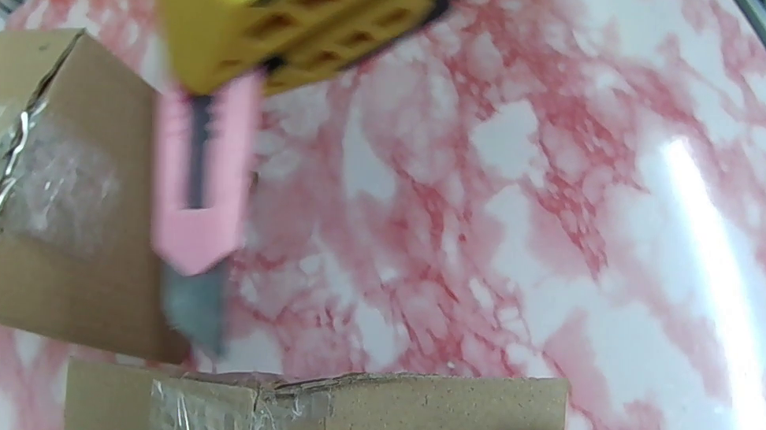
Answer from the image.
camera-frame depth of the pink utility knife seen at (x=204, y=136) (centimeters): 13.1
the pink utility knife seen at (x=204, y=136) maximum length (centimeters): 6.1
